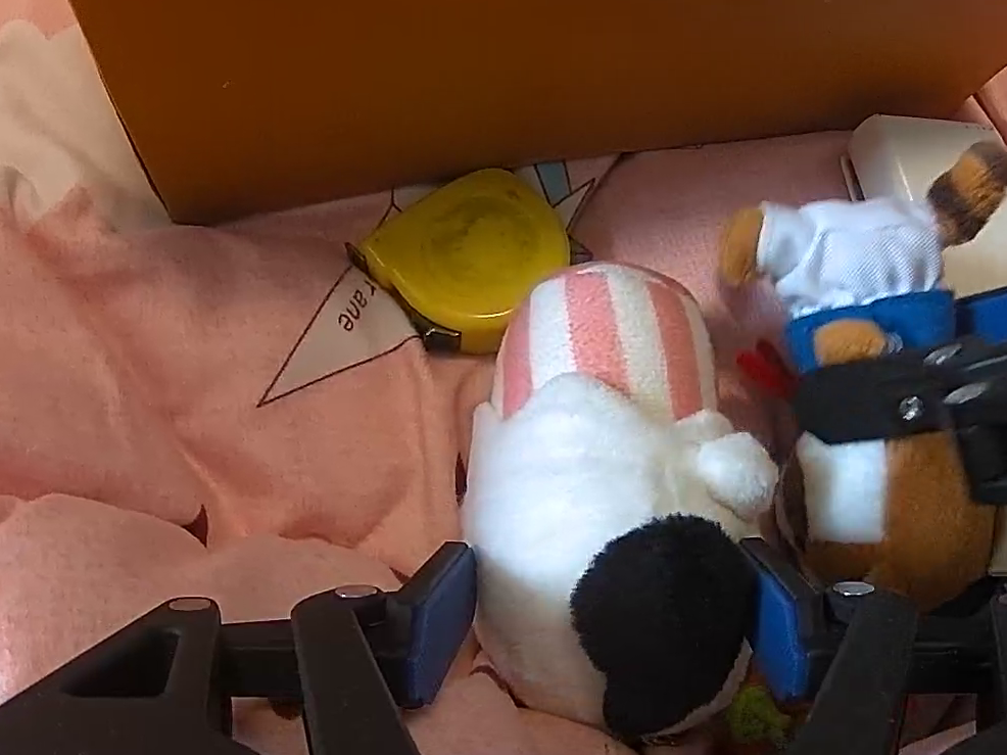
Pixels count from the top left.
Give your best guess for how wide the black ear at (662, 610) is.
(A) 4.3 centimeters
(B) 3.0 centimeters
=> (B) 3.0 centimeters
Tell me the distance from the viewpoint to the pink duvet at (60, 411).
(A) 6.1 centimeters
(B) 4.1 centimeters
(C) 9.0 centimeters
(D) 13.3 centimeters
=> (D) 13.3 centimeters
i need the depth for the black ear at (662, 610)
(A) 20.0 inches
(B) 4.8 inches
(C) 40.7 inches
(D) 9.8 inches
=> (B) 4.8 inches
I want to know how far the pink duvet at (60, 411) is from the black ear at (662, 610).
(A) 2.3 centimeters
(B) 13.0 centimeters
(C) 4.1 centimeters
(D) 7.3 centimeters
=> (B) 13.0 centimeters
